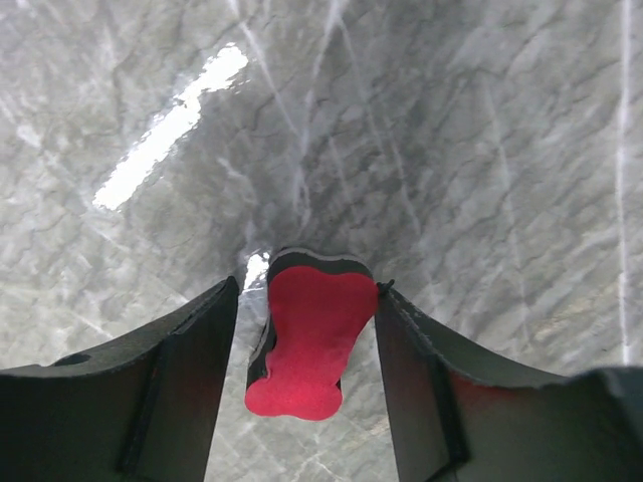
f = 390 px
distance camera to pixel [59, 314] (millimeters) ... 155
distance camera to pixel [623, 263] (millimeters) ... 156
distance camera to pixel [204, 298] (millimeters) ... 121
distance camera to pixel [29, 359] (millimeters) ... 165
